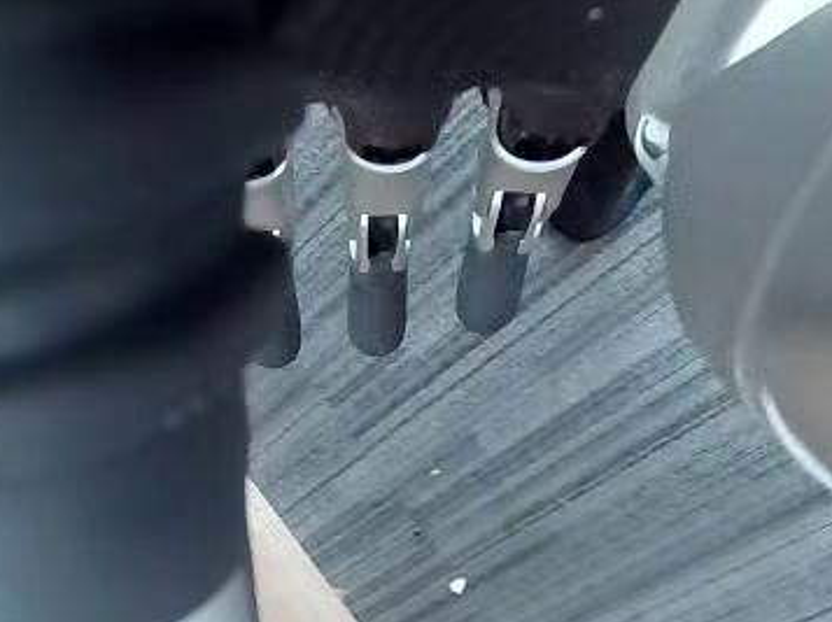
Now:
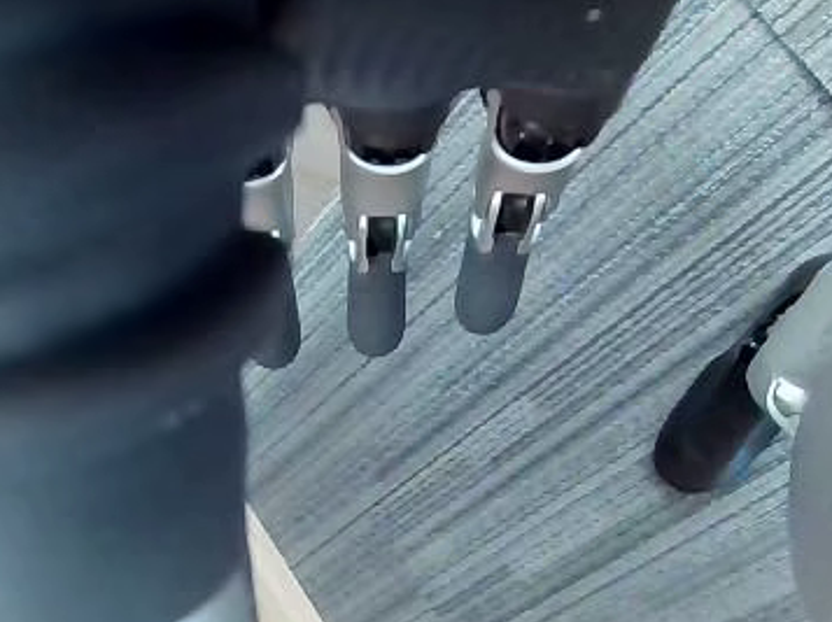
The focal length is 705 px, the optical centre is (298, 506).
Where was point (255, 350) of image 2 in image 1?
on the gripper
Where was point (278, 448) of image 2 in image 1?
hidden
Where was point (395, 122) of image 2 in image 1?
on the gripper
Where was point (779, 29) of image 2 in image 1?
out of view
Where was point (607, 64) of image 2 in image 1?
on the gripper
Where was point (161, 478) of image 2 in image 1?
on the gripper
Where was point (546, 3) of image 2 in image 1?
on the gripper
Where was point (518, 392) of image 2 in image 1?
hidden
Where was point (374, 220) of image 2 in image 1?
on the gripper
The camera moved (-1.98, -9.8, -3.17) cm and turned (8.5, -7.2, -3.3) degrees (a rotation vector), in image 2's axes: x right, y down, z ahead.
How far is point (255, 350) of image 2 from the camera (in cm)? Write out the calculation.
Match in image 1: it moves with the camera, so can't triangulate
Estimated depth ~ 5.9 cm
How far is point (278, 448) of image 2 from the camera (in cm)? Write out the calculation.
Match in image 1: hidden, so can't triangulate
Estimated depth ~ 74.8 cm
